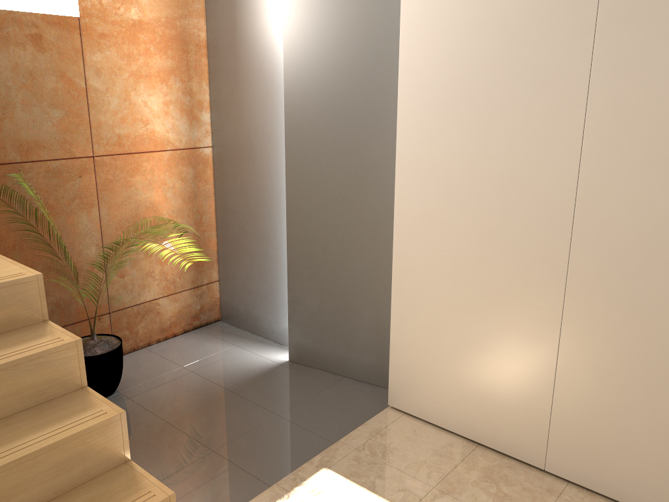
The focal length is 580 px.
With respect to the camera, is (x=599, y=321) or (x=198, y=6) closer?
(x=599, y=321)

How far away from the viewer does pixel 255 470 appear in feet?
8.11

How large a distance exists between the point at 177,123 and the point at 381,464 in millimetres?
2314

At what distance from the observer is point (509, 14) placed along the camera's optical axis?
2136 mm

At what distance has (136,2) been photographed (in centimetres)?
321

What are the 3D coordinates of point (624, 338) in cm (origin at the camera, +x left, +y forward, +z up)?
(-105, 210, -32)

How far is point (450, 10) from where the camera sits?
7.49 ft

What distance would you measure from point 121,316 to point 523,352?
7.67ft

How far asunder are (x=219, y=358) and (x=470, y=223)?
1.84m

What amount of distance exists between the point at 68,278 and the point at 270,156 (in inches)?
52.0

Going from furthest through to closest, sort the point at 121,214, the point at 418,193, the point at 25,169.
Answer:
the point at 121,214 → the point at 25,169 → the point at 418,193

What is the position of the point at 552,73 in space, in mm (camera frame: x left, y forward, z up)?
(-782, 2079, 637)

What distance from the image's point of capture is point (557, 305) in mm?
2239

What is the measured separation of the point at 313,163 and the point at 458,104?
963 mm

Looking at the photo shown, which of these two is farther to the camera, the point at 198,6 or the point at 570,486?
the point at 198,6

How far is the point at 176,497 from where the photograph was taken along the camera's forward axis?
2.31 m

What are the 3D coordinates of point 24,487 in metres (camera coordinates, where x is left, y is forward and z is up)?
(0.88, 1.65, -0.68)

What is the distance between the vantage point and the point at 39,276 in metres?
2.08

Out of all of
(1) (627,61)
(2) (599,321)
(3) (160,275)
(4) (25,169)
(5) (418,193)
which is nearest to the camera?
(1) (627,61)

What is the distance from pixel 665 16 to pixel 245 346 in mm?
2798

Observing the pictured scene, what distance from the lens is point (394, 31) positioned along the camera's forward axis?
2686 millimetres

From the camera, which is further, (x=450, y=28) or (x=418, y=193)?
(x=418, y=193)

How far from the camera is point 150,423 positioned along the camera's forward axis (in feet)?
9.27
